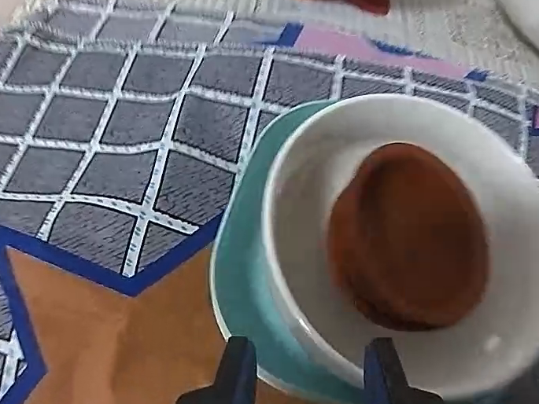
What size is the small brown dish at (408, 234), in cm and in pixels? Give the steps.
True span ≈ 7.3 cm
Edge pixels: (407, 143), (407, 332)
Span in pixels = 332 - 143 = 189 px
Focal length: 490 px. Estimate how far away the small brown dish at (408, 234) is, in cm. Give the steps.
Depth = focal length · true span / span in pixels = 490 · 7.3 / 189 = 18.9 cm
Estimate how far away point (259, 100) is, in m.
0.258
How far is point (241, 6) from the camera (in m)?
0.317
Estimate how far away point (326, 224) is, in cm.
17.5
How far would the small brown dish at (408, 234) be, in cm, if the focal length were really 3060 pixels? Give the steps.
Depth = focal length · true span / span in pixels = 3060 · 7.3 / 189 = 118.2 cm
